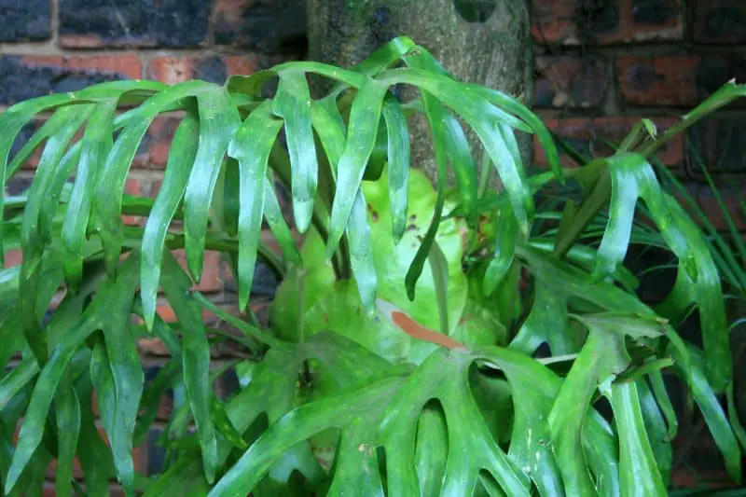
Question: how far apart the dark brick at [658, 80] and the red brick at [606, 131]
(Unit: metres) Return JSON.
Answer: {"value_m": 0.11}

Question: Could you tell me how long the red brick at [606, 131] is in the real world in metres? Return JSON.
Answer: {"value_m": 0.23}

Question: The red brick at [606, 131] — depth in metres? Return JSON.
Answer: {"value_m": 2.01}

